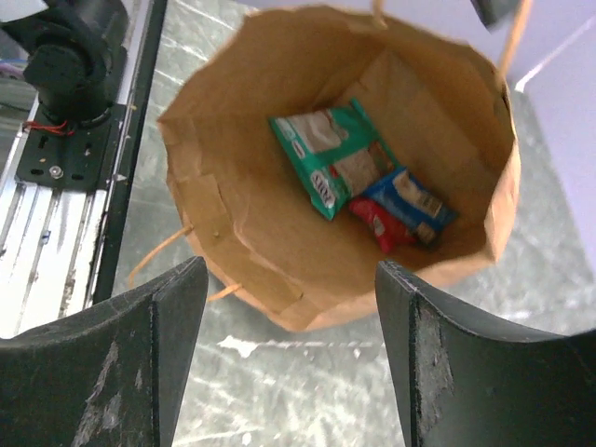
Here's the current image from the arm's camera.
Direction to move the gripper sideways, away from the teal packet at (326, 158): left.
Out of the bag at (232, 233) and the red packet at (381, 226), the one positioned closer to the gripper's fingertips is the bag.
The vertical direction in the picture that takes the teal packet at (326, 158) to the bag at (232, 233) is down.
The position of the bag at (232, 233), relative to the blue packet at (410, 204) in the camera's left/right, up/down and forward/back directions, is 8 inches left, 1 inch down and 5 inches back.
